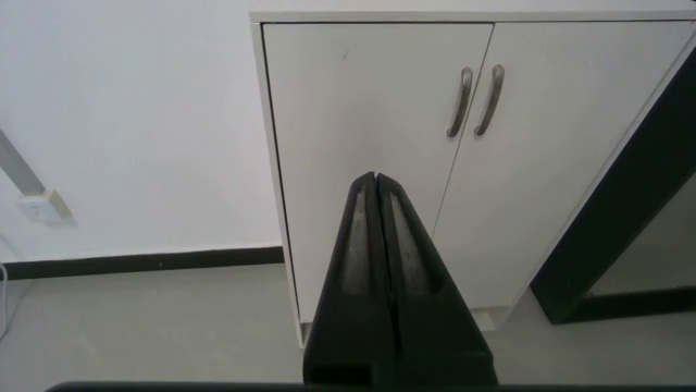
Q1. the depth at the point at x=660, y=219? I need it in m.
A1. Somewhere near 0.763 metres.

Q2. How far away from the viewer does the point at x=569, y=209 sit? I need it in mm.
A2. Depth: 688 millimetres.

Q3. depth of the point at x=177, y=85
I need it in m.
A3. Maybe 0.754 metres.

